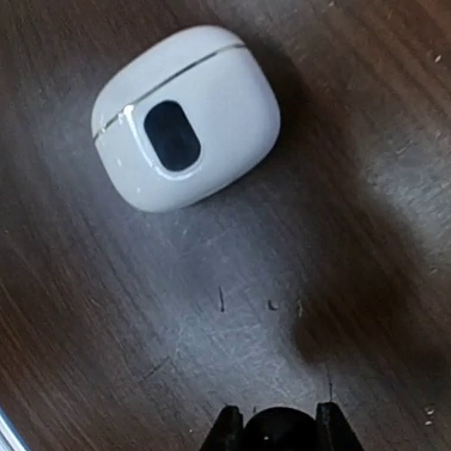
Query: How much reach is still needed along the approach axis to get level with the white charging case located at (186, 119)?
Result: The white charging case: 3.8cm.
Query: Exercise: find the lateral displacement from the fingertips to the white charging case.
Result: 2.4cm to the left, roughly.
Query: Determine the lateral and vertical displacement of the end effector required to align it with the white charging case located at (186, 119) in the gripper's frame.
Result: Go 2.4cm to the left and 6.7cm up.
